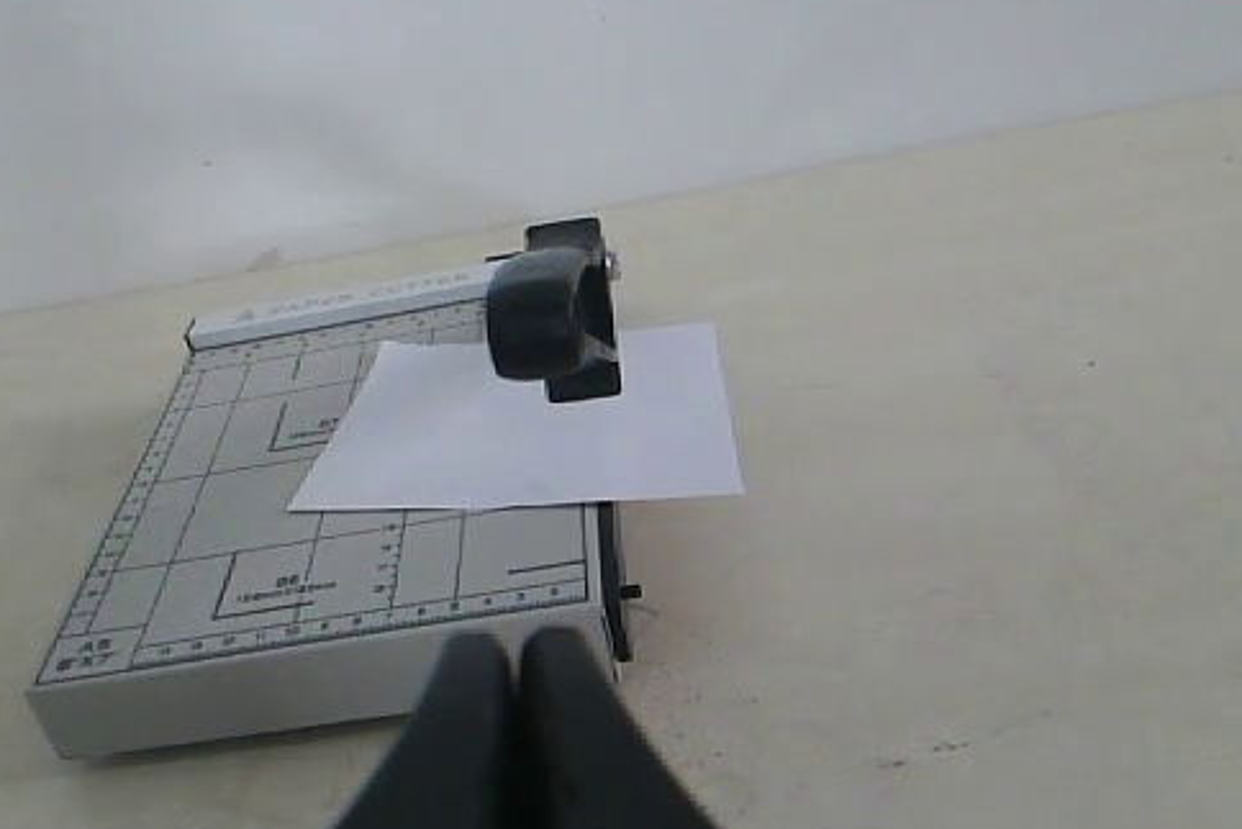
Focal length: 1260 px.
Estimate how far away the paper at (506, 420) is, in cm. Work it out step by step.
True span ≈ 14.6 cm
Endpoints: (335, 431), (727, 408)
Span in the image = √((727 − 335)² + (431 − 408)²) = 393 px
Depth = focal length × true span ÷ span in the image = 1260 × 14.6 ÷ 393 = 46.8 cm
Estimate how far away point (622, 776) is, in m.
0.088
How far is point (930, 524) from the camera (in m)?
0.417
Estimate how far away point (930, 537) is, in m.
0.411
